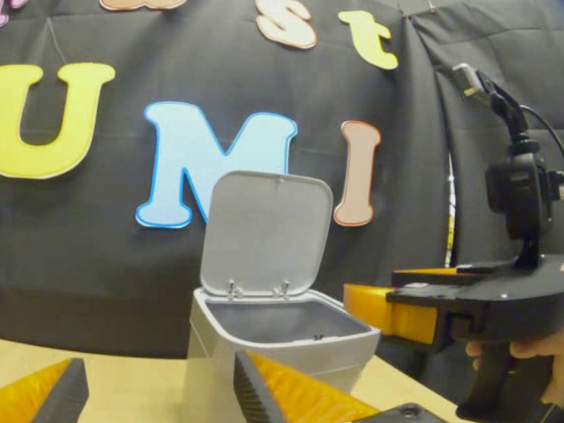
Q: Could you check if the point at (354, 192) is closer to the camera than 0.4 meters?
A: No.
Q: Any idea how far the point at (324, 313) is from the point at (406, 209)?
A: 0.671 meters.
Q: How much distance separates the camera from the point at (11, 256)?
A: 0.546 meters.
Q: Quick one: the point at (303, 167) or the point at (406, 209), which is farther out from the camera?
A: The point at (406, 209).
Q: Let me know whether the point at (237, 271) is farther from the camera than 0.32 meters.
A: Yes.
